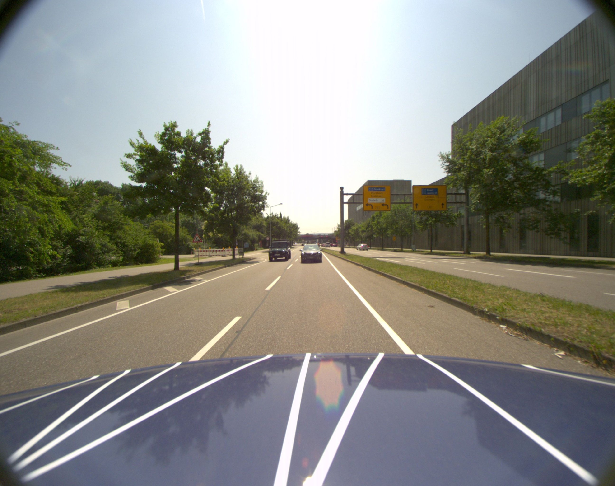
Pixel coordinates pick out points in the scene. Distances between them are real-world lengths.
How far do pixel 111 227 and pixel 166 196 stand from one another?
13.6m

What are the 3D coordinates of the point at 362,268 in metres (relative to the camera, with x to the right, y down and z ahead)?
(3.15, 1.37, 12.60)

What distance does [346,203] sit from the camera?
24840 mm

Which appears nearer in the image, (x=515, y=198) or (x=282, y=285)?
(x=282, y=285)

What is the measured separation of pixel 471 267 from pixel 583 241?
651 inches

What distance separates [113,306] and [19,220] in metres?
10.9

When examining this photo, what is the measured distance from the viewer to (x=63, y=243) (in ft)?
47.3

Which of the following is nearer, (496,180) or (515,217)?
(496,180)

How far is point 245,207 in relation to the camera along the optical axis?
19.2 metres

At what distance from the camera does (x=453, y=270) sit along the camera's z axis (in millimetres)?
11985

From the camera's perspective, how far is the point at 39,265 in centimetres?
1198

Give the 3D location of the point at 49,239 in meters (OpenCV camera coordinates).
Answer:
(-15.97, -0.38, 13.32)

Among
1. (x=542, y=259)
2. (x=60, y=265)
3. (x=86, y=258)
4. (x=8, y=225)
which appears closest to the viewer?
(x=8, y=225)

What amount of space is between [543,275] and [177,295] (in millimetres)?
16392

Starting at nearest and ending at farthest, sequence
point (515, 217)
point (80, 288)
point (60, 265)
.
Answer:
point (80, 288) < point (60, 265) < point (515, 217)

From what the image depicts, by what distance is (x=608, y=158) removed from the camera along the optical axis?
38.8ft

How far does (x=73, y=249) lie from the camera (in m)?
15.6

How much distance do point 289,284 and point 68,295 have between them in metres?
7.52

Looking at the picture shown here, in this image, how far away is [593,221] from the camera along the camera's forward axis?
19.4 metres

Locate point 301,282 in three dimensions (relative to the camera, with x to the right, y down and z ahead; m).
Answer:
(-0.29, 1.59, 9.33)

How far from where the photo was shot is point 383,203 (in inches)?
976

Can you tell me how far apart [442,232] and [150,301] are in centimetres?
4519

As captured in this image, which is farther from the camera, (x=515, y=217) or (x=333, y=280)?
(x=515, y=217)
